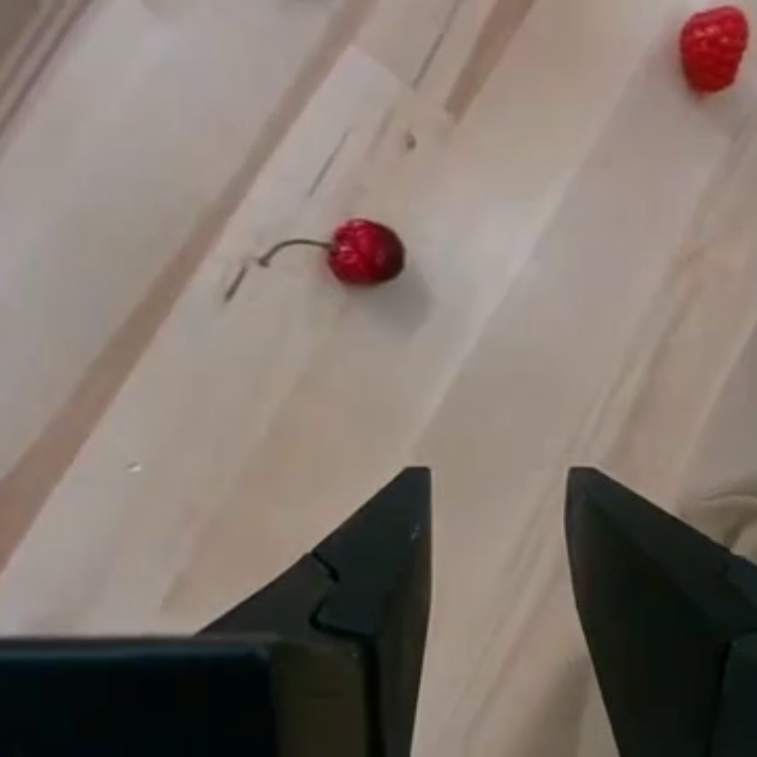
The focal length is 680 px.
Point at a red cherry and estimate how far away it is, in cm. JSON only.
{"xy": [366, 251], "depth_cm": 20.6}
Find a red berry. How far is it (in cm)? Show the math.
Position in the image: (703, 53)
Opposite edges: (680, 49), (745, 49)
Span in the image = 745 - 680 = 65 px
Physical span ≈ 2.2 cm
Distance from the camera = focal length * physical span / span in the image = 680 * 2.2 / 65 = 23.0 cm
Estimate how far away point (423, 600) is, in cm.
9.1
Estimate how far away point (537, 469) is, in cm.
23.5
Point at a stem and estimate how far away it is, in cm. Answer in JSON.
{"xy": [291, 242], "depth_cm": 21.4}
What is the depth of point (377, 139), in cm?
22.1
